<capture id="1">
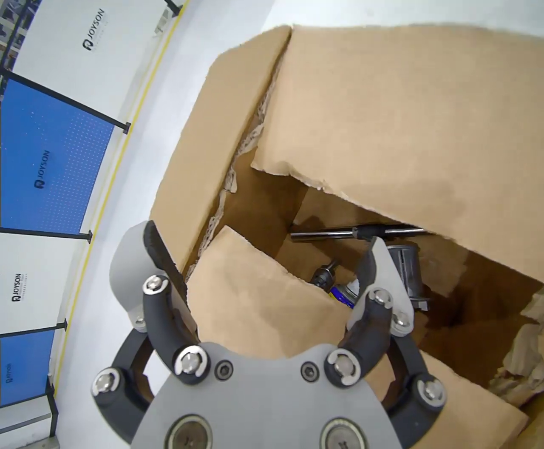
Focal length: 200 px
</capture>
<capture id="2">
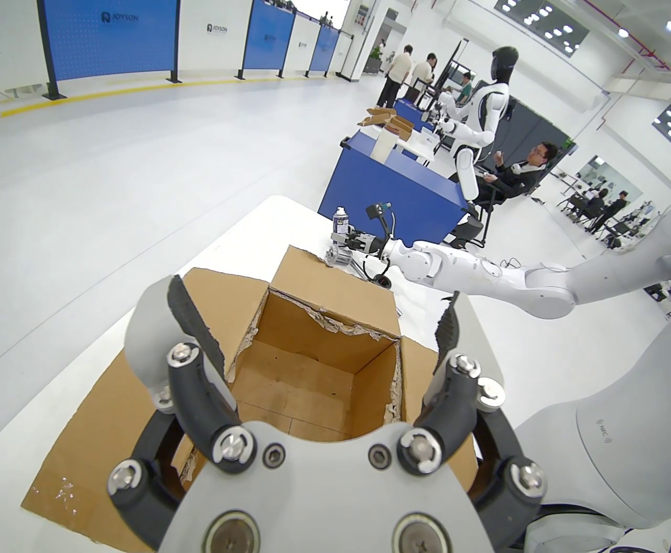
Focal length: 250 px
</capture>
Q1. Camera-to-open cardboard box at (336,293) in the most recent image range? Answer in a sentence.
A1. The distance between the lens and the open cardboard box at (336,293) in the most recent image is 0.43 m.

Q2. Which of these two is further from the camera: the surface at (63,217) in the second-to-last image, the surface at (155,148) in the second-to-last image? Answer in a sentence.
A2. Between the surface at (155,148) in the second-to-last image and the surface at (63,217) in the second-to-last image, the one that lies farther from the camera is the surface at (63,217) in the second-to-last image.

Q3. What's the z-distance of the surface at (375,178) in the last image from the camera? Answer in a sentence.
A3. From the lens, the surface at (375,178) in the last image is about 1.09 m away.

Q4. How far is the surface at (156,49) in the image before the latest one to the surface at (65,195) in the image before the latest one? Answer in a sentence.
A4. The Euclidean distance from the surface at (156,49) in the image before the latest one to the surface at (65,195) in the image before the latest one measures 1.85 m.

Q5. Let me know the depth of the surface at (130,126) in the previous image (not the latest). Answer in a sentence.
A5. The z-distance from the camera to the surface at (130,126) in the previous image (not the latest) is 2.16 m.

